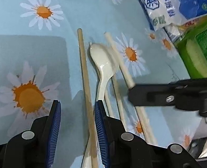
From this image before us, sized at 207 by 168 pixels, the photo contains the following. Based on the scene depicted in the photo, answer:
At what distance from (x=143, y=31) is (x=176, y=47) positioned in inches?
4.74

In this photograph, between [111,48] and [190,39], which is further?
[190,39]

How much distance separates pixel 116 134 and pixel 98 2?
0.214 m

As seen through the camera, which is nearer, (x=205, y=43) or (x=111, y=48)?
(x=111, y=48)

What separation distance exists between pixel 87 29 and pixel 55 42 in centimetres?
5.1

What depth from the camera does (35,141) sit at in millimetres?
74

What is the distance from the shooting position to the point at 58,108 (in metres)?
0.113

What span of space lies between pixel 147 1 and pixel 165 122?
240 mm

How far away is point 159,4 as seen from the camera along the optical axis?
0.306 metres

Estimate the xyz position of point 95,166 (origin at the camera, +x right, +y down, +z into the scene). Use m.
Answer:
(-0.005, 0.079, 0.141)

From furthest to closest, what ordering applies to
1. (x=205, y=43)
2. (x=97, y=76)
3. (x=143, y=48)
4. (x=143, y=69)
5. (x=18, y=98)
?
(x=205, y=43), (x=143, y=48), (x=143, y=69), (x=97, y=76), (x=18, y=98)

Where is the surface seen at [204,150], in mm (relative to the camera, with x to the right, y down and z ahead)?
(1146, 763, 1453)

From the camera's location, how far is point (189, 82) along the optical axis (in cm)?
16.9

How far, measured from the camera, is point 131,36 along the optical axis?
0.252 metres

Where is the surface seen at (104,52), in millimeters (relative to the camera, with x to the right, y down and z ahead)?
(1, -36, 184)

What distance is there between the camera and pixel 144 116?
20.8 cm

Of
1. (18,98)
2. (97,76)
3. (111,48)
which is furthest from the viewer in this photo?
(111,48)

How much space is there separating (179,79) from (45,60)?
258 millimetres

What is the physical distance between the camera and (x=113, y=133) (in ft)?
0.290

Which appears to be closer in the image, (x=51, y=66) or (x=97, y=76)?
(x=51, y=66)

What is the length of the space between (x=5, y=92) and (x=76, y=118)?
0.070 m

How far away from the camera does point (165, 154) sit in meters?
0.077

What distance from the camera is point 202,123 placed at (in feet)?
5.276
